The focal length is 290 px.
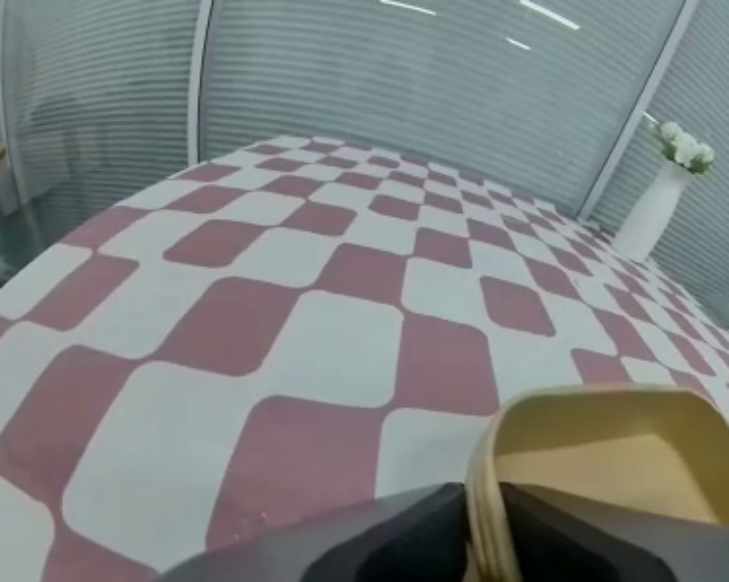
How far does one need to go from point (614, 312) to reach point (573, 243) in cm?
22.9

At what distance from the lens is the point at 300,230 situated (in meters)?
0.299

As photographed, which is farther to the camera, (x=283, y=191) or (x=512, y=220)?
(x=512, y=220)

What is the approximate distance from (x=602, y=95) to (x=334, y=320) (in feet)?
2.684

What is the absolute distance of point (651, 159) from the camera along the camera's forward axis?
0.532 m

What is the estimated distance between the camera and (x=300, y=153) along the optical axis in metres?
0.550

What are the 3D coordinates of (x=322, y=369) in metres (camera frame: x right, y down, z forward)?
(-0.024, 0.043, 0.166)

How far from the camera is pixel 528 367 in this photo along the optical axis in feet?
0.592

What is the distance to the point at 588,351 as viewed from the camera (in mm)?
201

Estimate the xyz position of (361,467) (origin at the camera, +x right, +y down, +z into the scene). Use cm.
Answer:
(-0.5, 7.7, 12.1)

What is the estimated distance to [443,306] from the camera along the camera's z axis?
0.748ft

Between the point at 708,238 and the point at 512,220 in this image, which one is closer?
the point at 512,220

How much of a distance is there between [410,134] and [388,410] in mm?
706

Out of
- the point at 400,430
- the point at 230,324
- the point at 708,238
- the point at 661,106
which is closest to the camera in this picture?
the point at 400,430

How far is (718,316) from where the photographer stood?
65.7 centimetres

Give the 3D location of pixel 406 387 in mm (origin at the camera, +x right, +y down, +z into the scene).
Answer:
(22, 54, 160)

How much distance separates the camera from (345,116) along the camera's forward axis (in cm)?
69.8

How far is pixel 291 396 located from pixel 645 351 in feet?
1.088

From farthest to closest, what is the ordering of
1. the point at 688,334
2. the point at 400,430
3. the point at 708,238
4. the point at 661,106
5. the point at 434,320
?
the point at 708,238
the point at 661,106
the point at 688,334
the point at 434,320
the point at 400,430

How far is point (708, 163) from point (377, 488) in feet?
2.412

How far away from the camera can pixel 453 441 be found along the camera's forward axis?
0.132 m

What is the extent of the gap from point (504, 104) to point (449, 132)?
0.146m

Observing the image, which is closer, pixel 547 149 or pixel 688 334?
pixel 688 334
